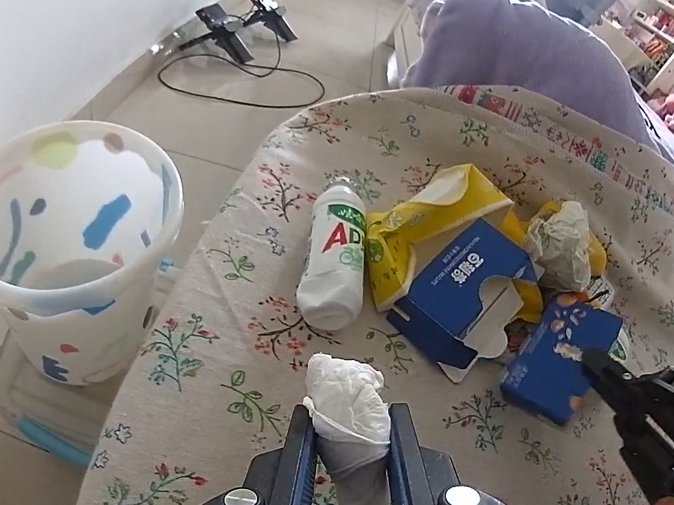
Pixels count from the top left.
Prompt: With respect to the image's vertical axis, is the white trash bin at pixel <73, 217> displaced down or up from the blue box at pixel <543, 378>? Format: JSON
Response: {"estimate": "up"}

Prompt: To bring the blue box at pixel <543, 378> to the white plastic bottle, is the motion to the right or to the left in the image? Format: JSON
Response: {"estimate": "left"}

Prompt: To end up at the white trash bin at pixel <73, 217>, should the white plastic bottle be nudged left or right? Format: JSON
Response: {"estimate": "left"}

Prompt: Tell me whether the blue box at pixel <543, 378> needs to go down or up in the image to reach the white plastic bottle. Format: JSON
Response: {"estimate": "up"}

